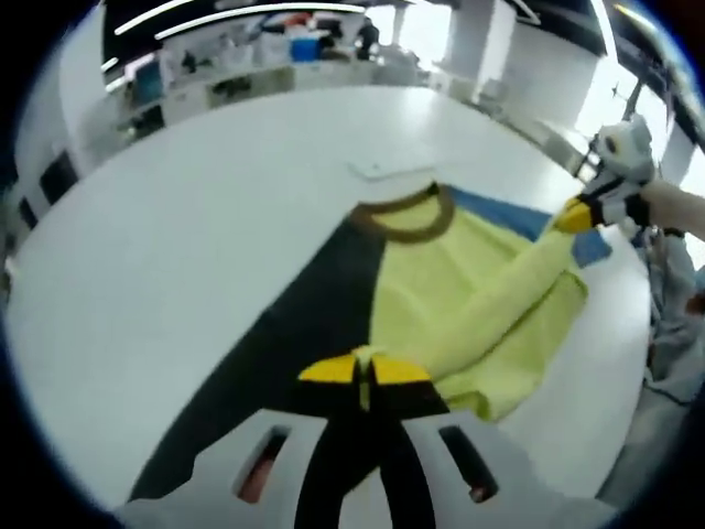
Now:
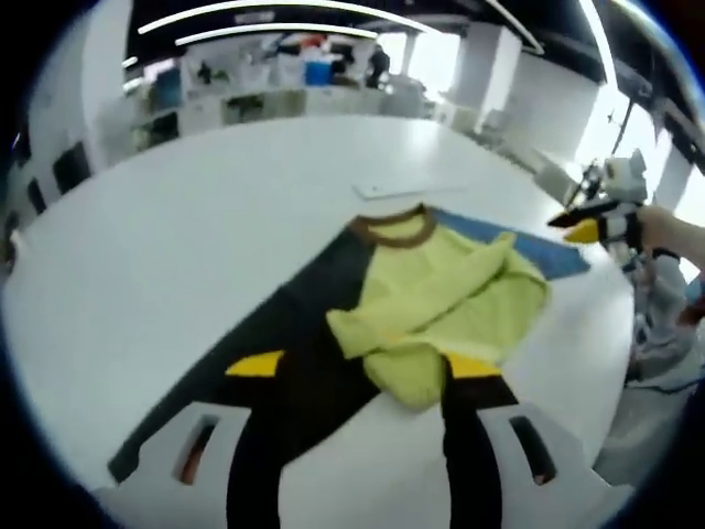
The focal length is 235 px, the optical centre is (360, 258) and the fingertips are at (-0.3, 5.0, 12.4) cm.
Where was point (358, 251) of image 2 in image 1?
[365, 249]
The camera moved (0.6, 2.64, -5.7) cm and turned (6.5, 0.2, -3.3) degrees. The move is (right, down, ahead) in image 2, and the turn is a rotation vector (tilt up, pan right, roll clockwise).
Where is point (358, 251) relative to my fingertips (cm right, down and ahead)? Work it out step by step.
Same point in image 1: (365, 249)
Lens distortion: small
With the camera's turn undone = (365, 249) rotated by (-6.5, -0.2, 3.3) degrees = (364, 276)
Parallax in y = 276 - 251 = 25 px
Pixels from centre = 276 - 258 = 18 px
Depth = (focal length * move down - pixels from centre * move ahead) / parallax = (235 * 2.64 - 18 * (-5.7)) / 25 = (620.4 - (-102.6)) / 25 = 723 / 25 = 28.9 cm
Right of the camera = (x - centre x) * depth / focal length = (358 - 360) * 28.9 / 235 = -0.2 cm
Down from the camera = (y - centre y) * depth / focal length = (251 - 258) * 28.9 / 235 = -0.9 cm
From the fingertips = (right, down, depth) - fingertips = (-0.2, -0.9, 28.9) - (-0.3, 5.0, 12.4) = (0.1, -5.9, 16.5) cm
Between the fingers? no
